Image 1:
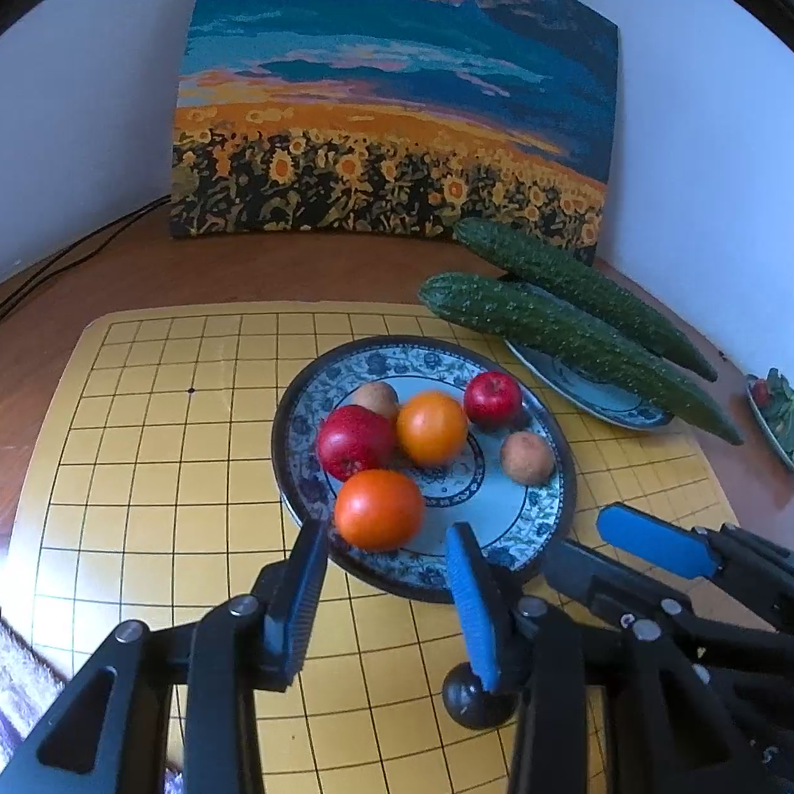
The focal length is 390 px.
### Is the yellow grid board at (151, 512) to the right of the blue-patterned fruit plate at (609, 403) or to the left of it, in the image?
Left

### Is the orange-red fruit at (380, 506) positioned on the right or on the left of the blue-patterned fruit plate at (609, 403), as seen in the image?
Left

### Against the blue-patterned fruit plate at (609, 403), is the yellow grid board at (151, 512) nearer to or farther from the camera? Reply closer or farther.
Closer

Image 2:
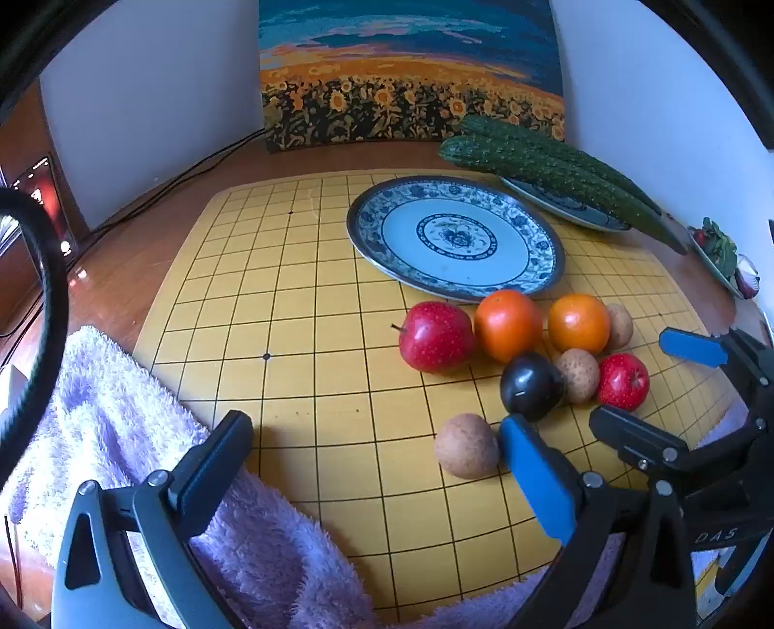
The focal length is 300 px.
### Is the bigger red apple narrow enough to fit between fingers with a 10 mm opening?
No

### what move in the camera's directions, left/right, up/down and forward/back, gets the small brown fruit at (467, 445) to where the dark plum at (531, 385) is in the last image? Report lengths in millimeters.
Right by 29 mm, up by 17 mm, forward by 10 mm

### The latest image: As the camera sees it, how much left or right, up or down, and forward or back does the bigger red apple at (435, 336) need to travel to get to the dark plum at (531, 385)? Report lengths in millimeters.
Right by 36 mm, down by 19 mm, back by 10 mm

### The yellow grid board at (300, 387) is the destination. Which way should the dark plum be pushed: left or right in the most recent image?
Left

